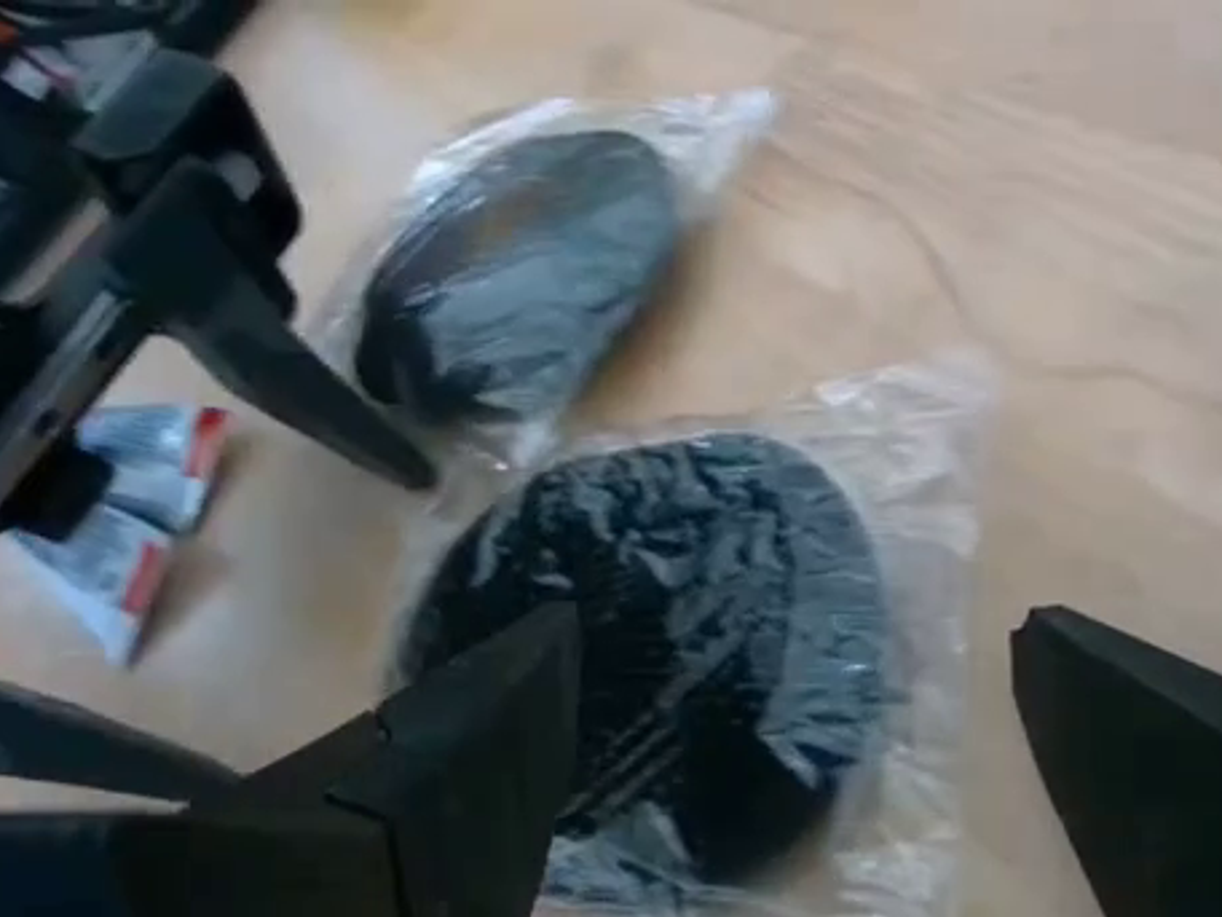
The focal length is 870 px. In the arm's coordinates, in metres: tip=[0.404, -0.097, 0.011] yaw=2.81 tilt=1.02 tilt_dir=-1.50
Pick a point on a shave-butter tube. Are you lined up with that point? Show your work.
Shave-butter tube: pixel (105, 564)
Going straight down, the gripper lands at: (819, 654)
Offset right in the image ≈ -0.192 m
Offset up in the image ≈ 0.056 m
Image right, in the arm's axes = (cos(yaw), sin(yaw)) = (cos(2.81), sin(2.81)) = (-0.946, 0.326)
Image up, in the arm's axes = (-sin(yaw), cos(yaw)) = (-0.326, -0.946)
Move = offset right * image right + offset up * image up = -0.192 * (-0.946, 0.326) + 0.056 * (-0.326, -0.946) = (0.163, -0.116) m
Target = tip + move = (0.404, -0.097) + (0.163, -0.116) = (0.567, -0.213) m
Distance to move = sqrt(0.163^2 + (-0.116)^2) = 0.200 m
Lined up (within 0.02 m)? 0.200 >= 0.02, so no
